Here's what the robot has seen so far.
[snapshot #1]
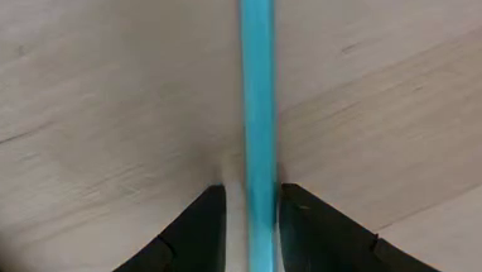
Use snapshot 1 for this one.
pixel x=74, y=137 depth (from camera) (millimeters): 92
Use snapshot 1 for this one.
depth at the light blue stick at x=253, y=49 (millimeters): 94
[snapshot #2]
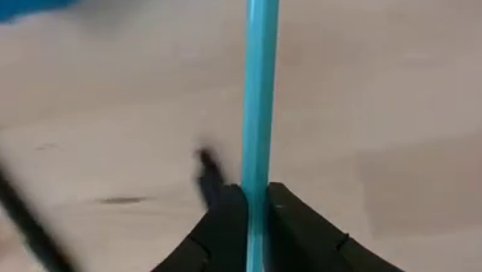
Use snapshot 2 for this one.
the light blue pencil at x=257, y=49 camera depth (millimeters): 91
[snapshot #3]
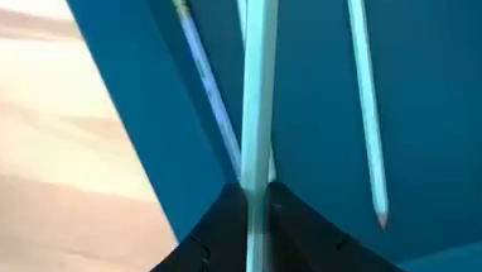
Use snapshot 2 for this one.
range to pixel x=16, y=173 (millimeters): 215
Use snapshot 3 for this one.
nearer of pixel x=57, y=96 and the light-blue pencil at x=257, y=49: light-blue pencil at x=257, y=49
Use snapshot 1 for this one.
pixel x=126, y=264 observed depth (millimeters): 63
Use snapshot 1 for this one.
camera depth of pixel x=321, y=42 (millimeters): 98
